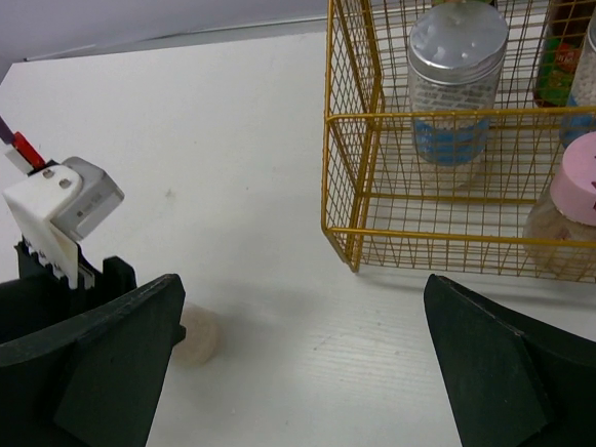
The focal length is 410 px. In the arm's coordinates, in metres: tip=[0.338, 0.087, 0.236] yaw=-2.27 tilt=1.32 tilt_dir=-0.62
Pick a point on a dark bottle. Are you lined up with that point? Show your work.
Dark bottle: at (574, 2)
Spot straight below the gripper: (384, 362)
Offset right in the image ≈ 0.160 m
Offset up in the image ≈ 0.200 m
Image right, in the arm's axes = (cos(yaw), sin(yaw)) = (cos(-2.27), sin(-2.27)) = (-0.644, -0.765)
Image up, in the arm's axes = (-sin(yaw), cos(yaw)) = (0.765, -0.644)
Move = offset right × image right + offset up × image up = 0.160 × (-0.644, -0.765) + 0.200 × (0.765, -0.644) = (0.050, -0.251) m
Target = tip + move = (0.338, 0.087) + (0.050, -0.251) = (0.388, -0.164) m
Distance to move = √(0.050² + (-0.251)²) = 0.256 m
Lined up (within 0.02 m)? 0.256 ≥ 0.02, so no
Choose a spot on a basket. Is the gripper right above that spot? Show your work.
Basket: at (385, 219)
Spot straight below the gripper: (384, 362)
Offset right in the image ≈ 0.012 m
Offset up in the image ≈ 0.135 m
Image right, in the arm's axes = (cos(yaw), sin(yaw)) = (cos(-2.27), sin(-2.27)) = (-0.644, -0.765)
Image up, in the arm's axes = (-sin(yaw), cos(yaw)) = (0.765, -0.644)
Move = offset right × image right + offset up × image up = 0.012 × (-0.644, -0.765) + 0.135 × (0.765, -0.644) = (0.096, -0.096) m
Target = tip + move = (0.338, 0.087) + (0.096, -0.096) = (0.434, -0.009) m
Distance to move = √(0.096² + (-0.096)²) = 0.136 m
Lined up (within 0.02 m)? 0.136 ≥ 0.02, so no
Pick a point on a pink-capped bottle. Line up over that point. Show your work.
Pink-capped bottle: at (586, 206)
Spot straight below the gripper: (384, 362)
Offset right in the image ≈ 0.137 m
Offset up in the image ≈ 0.064 m
Image right, in the arm's axes = (cos(yaw), sin(yaw)) = (cos(-2.27), sin(-2.27)) = (-0.644, -0.765)
Image up, in the arm's axes = (-sin(yaw), cos(yaw)) = (0.765, -0.644)
Move = offset right × image right + offset up × image up = 0.137 × (-0.644, -0.765) + 0.064 × (0.765, -0.644) = (-0.039, -0.146) m
Target = tip + move = (0.338, 0.087) + (-0.039, -0.146) = (0.299, -0.059) m
Distance to move = √((-0.039)² + (-0.146)²) = 0.151 m
Lined up already (within 0.02 m)? 0.151 ≥ 0.02, so no
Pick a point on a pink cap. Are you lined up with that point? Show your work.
Pink cap: at (593, 181)
Spot straight below the gripper: (384, 362)
Offset right in the image ≈ 0.140 m
Offset up in the image ≈ 0.073 m
Image right, in the arm's axes = (cos(yaw), sin(yaw)) = (cos(-2.27), sin(-2.27)) = (-0.644, -0.765)
Image up, in the arm's axes = (-sin(yaw), cos(yaw)) = (0.765, -0.644)
Move = offset right × image right + offset up × image up = 0.140 × (-0.644, -0.765) + 0.073 × (0.765, -0.644) = (-0.034, -0.154) m
Target = tip + move = (0.338, 0.087) + (-0.034, -0.154) = (0.304, -0.067) m
Distance to move = √((-0.034)² + (-0.154)²) = 0.158 m
Lined up (within 0.02 m)? 0.158 ≥ 0.02, so no
